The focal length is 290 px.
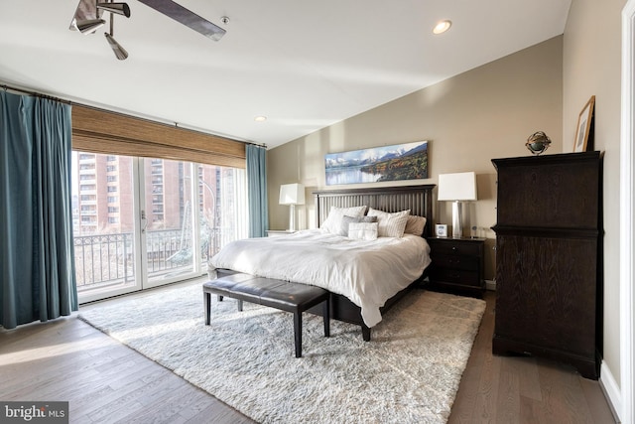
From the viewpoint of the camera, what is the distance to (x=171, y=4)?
1.64 meters

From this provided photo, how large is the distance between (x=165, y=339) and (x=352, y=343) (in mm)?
1633

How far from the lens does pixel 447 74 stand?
3.89 m

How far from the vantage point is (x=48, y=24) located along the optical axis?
217 cm

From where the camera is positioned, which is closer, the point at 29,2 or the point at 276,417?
the point at 276,417

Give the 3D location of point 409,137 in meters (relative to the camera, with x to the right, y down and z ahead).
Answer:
(1.40, -1.14, 4.37)

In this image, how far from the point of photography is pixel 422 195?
4.19 metres

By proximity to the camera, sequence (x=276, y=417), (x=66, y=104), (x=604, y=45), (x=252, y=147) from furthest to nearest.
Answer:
(x=252, y=147)
(x=66, y=104)
(x=604, y=45)
(x=276, y=417)

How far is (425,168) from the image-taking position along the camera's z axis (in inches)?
166

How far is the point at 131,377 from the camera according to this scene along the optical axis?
6.46 feet

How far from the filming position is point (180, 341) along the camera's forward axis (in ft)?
8.09

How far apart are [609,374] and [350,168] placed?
3.82 meters

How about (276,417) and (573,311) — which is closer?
(276,417)

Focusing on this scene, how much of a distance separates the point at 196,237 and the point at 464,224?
4141 millimetres

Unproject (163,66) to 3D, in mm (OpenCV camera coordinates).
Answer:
(-1549, -1464, 2867)

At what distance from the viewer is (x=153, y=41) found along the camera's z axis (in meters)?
2.49

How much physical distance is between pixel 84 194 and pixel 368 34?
3848 mm

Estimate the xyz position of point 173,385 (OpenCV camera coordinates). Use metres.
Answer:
(-0.95, 1.14, 1.87)

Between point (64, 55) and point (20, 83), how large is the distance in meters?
0.79

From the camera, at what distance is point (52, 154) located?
3.01 metres

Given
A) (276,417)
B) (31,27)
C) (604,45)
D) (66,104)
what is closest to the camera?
(276,417)

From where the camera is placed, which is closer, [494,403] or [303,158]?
[494,403]

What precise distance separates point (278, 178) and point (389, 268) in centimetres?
375
